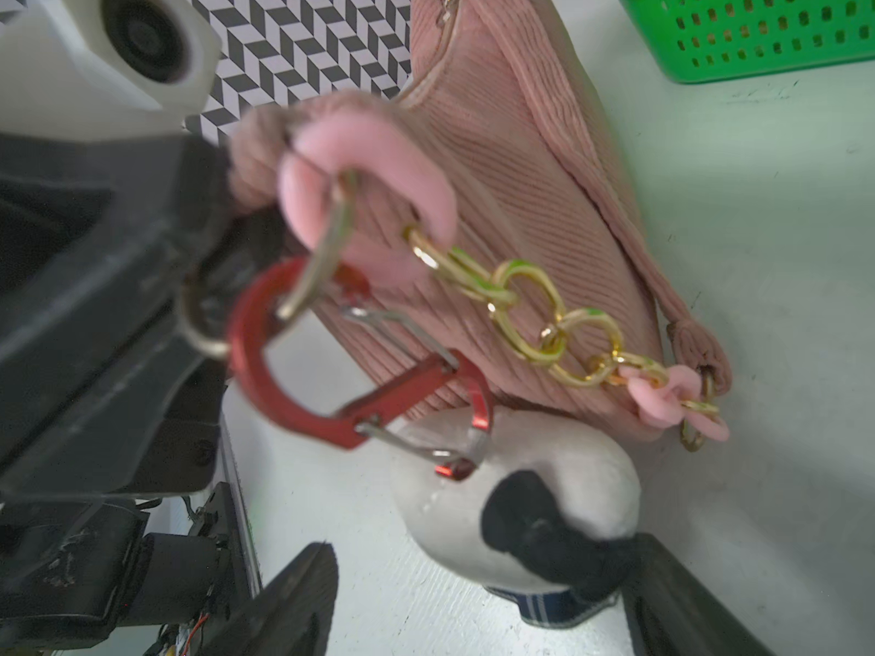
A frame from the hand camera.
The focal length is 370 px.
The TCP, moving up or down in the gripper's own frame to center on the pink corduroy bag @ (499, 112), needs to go 9.6 centimeters up.
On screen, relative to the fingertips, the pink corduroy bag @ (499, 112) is higher.
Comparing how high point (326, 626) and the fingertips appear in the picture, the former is lower.
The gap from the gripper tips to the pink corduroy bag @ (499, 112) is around 13.3 centimeters.
